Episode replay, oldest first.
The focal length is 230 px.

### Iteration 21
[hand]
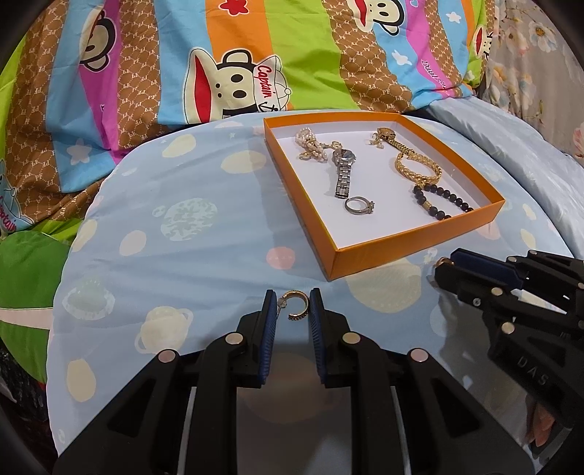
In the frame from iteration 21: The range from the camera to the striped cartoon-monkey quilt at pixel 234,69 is 0.33 m.
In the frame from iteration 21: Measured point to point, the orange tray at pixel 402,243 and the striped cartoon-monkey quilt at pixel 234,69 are 0.42 m apart.

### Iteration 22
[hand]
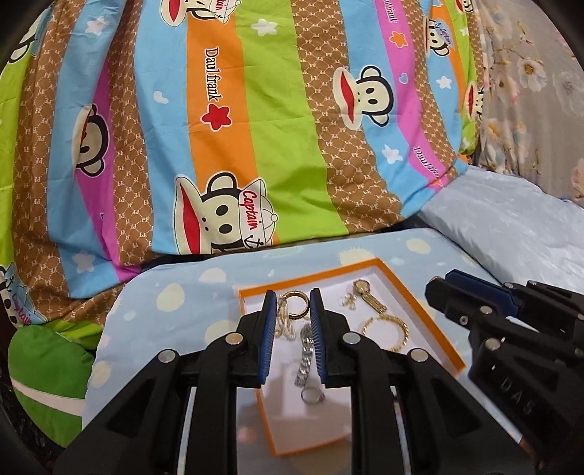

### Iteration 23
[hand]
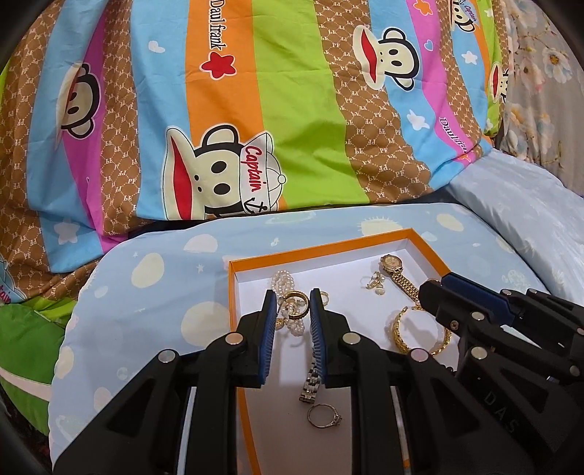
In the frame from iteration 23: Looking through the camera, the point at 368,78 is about 0.38 m away.

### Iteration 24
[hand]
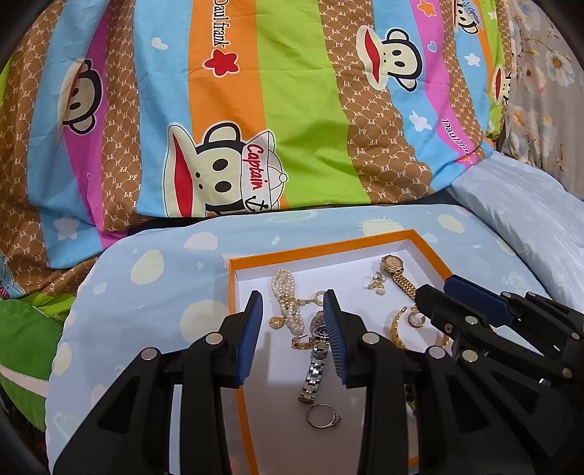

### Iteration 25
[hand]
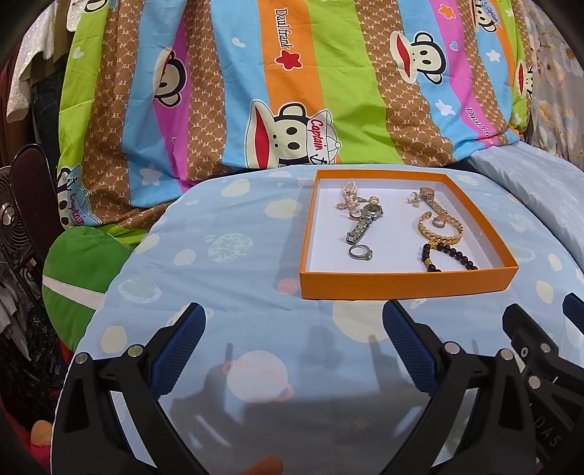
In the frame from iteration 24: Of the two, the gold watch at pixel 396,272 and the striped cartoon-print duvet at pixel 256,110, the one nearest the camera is the gold watch.
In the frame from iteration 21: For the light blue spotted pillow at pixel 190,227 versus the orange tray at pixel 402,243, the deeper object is the light blue spotted pillow.
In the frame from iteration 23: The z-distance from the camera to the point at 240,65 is 0.32 m.
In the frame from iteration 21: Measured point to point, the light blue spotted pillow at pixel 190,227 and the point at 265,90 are 0.35 m apart.
